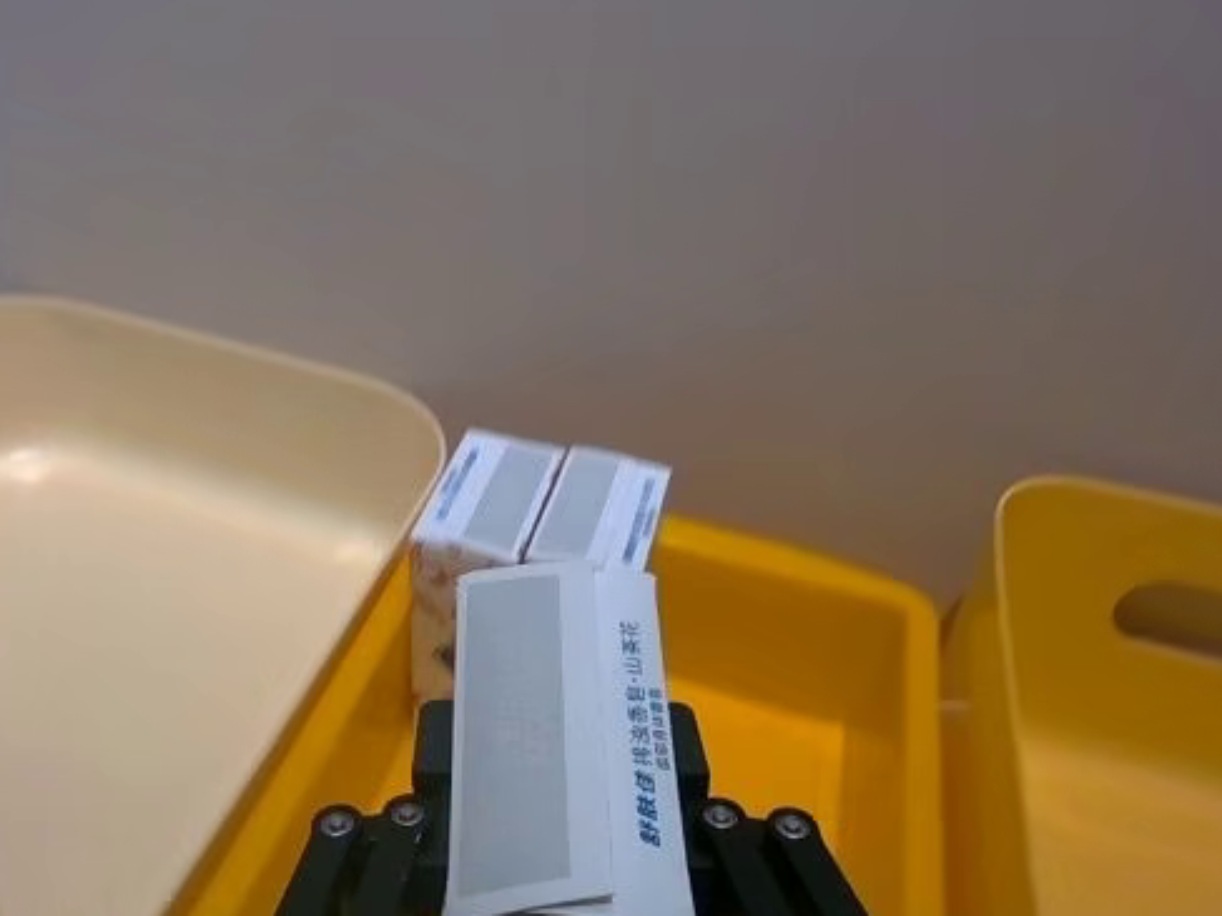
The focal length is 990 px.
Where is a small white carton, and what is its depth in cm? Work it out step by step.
Location: (483, 513)
Endpoints: (412, 654), (519, 440)
Span in pixels = sqrt((519 - 412)^2 + (654 - 440)^2) = 239 px
Real span ≈ 8.0 cm
Distance from the camera = focal length * real span / span in pixels = 990 * 8.0 / 239 = 33.1 cm
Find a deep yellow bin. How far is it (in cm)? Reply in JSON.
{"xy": [1120, 653], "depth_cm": 35.5}
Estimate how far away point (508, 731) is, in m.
0.150
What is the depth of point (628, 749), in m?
0.148
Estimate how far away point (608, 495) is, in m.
0.318
